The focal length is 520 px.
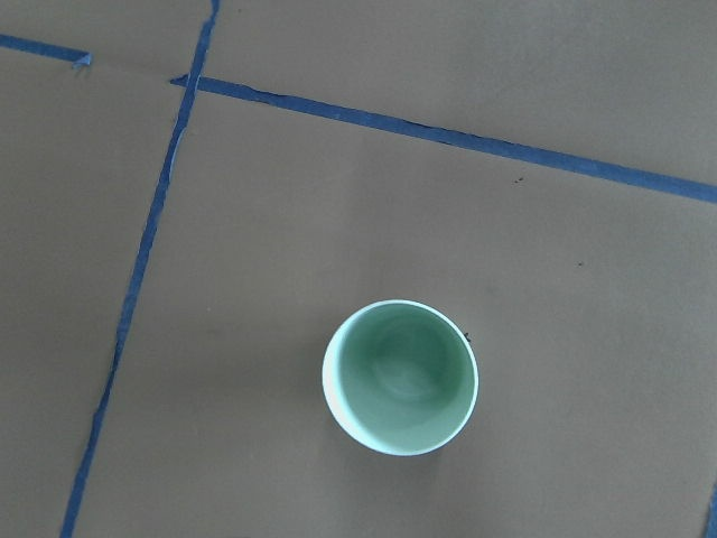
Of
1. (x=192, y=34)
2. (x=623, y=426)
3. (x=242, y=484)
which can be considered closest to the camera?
(x=623, y=426)

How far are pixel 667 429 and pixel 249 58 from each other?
0.36m

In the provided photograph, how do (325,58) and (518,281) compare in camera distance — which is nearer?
(518,281)

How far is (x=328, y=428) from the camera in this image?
0.35 meters

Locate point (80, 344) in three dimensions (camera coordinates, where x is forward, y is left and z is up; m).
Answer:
(0.386, 0.209, -0.058)

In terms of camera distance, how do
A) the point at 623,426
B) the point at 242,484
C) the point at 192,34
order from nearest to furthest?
1. the point at 623,426
2. the point at 242,484
3. the point at 192,34

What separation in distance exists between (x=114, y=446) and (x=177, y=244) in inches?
6.06

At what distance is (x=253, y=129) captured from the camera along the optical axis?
1.203 ft

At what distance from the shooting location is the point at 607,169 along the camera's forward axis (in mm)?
320

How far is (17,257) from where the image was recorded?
0.40 metres

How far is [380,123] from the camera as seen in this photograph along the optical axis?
1.146 feet

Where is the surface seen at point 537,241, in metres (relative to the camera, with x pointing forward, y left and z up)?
(0.326, -0.112, 0.016)

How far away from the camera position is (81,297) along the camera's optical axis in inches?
15.26

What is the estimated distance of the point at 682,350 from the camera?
0.31m

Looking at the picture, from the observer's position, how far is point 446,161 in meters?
0.34

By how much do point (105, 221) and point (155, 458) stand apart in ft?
0.58

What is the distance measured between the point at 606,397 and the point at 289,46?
312 millimetres

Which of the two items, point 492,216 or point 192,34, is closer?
point 492,216

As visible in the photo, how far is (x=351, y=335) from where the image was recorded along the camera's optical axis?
29.0cm

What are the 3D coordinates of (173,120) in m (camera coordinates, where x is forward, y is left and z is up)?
(0.379, 0.137, 0.108)

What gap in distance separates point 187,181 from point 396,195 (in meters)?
0.15

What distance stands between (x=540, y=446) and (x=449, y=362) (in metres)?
0.08

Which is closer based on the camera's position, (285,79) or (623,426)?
(623,426)
